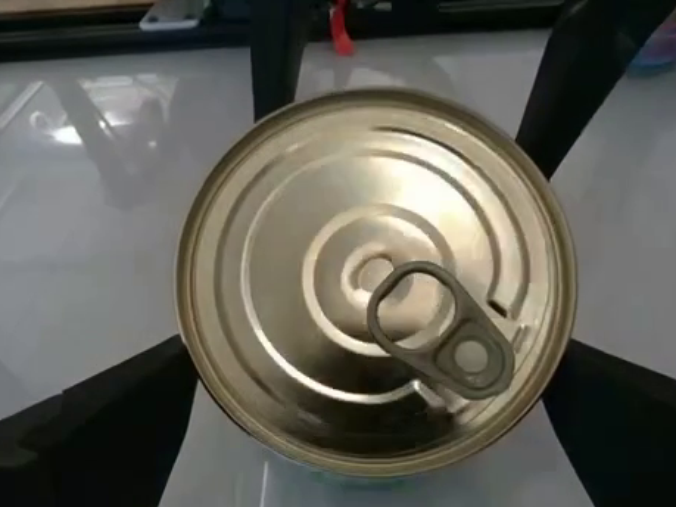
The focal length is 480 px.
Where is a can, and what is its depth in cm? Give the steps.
Position in the image: (374, 192)
Edge pixels: (199, 195), (552, 371)
Size in pixels = sqrt((552 - 199)^2 + (371 - 195)^2) = 394 px
True size ≈ 7.8 cm
Depth = focal length * true size / size in pixels = 480 * 7.8 / 394 = 9.5 cm
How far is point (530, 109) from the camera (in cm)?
12.2
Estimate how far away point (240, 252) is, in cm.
9.9
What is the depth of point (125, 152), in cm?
31.4
